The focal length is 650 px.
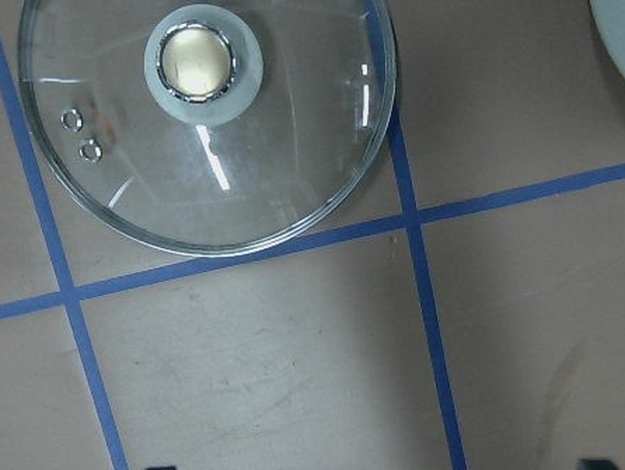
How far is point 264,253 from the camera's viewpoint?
43.9 cm

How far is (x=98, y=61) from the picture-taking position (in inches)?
16.30

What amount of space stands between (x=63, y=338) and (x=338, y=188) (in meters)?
0.214

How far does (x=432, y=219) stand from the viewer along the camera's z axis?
437 millimetres

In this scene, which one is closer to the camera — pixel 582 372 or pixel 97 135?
pixel 97 135

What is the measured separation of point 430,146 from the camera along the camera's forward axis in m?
0.429

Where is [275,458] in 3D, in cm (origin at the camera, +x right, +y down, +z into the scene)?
(-2.7, 16.0, 46.5)

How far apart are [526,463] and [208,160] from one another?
0.316 metres

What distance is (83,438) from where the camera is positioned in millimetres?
458

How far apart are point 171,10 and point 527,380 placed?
34.8 centimetres

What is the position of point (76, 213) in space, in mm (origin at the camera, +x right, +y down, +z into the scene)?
(-156, -14, 432)

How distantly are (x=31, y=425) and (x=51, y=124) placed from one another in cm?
21.0

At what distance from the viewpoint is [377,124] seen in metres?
0.424

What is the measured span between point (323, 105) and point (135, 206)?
0.140 meters

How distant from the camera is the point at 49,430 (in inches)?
17.97

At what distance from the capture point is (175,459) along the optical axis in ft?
1.518

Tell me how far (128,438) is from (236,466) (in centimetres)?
7.9

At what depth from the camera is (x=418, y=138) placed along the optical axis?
1.403 ft

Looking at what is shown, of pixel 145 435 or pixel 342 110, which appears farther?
pixel 145 435

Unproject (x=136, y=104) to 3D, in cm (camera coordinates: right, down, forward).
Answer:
(-11.3, -8.4, 41.9)

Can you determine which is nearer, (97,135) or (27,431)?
(97,135)
